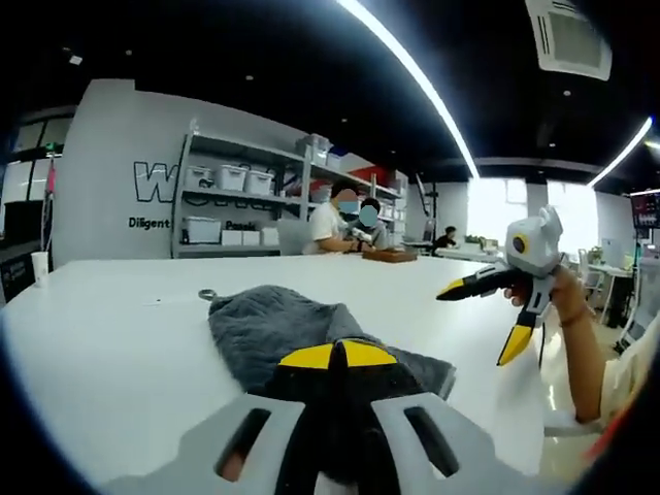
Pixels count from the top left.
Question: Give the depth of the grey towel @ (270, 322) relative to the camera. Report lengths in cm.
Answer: Somewhere near 27.9 centimeters.

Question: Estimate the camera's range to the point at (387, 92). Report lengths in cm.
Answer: The point at (387, 92) sits about 230.4 centimeters away.

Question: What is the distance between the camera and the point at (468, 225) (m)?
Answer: 5.183 meters.

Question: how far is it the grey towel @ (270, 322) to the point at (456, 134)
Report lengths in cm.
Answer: I'd say 372.0 centimeters.

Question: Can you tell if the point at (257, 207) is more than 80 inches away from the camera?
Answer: yes

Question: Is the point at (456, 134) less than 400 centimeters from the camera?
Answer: yes

